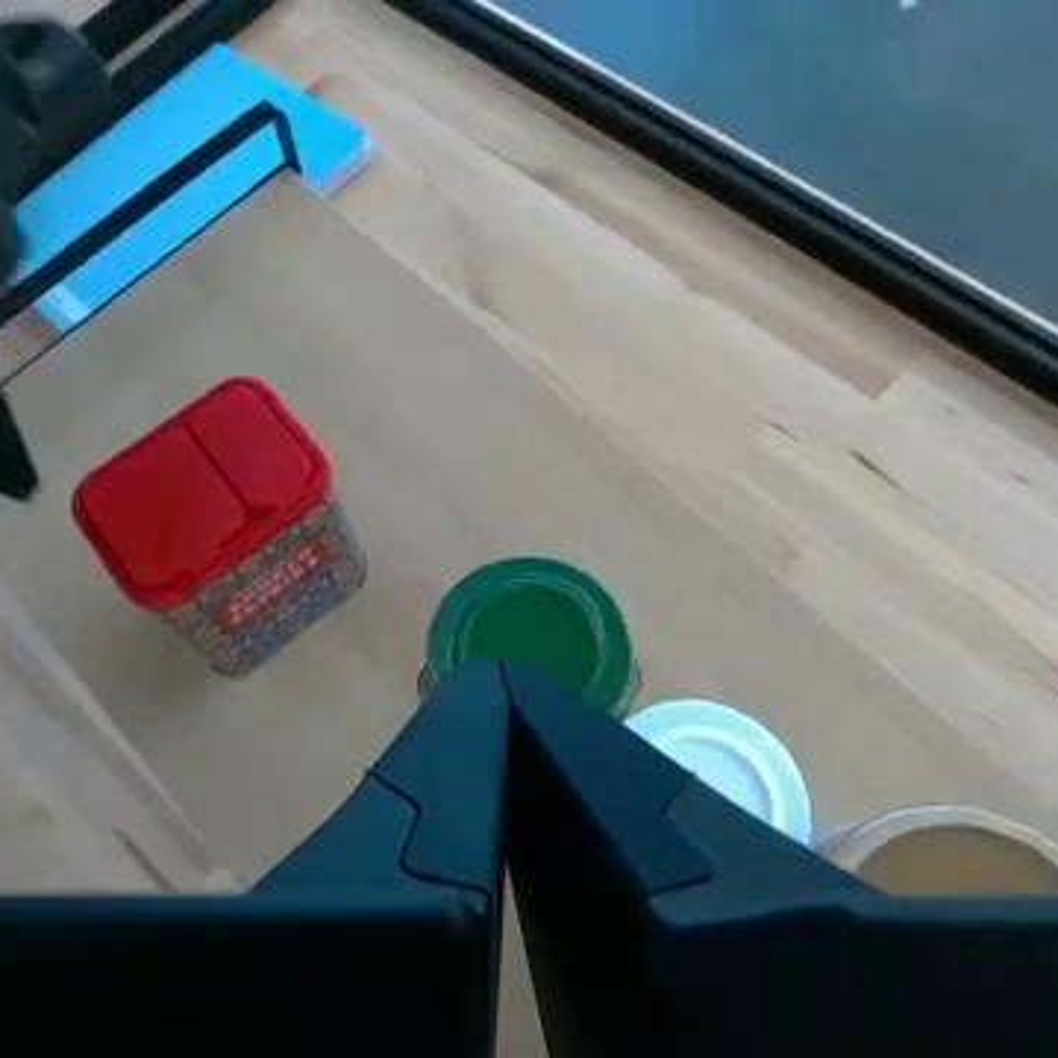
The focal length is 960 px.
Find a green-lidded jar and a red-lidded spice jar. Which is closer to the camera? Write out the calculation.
Green-lidded jar: pixel (527, 612), depth ≈ 21.3 cm
Red-lidded spice jar: pixel (207, 512), depth ≈ 26.0 cm
Depths: 21.3 < 26.0
Closer: green-lidded jar
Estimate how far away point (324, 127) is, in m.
0.595
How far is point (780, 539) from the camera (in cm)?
47.3
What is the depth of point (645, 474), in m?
0.337
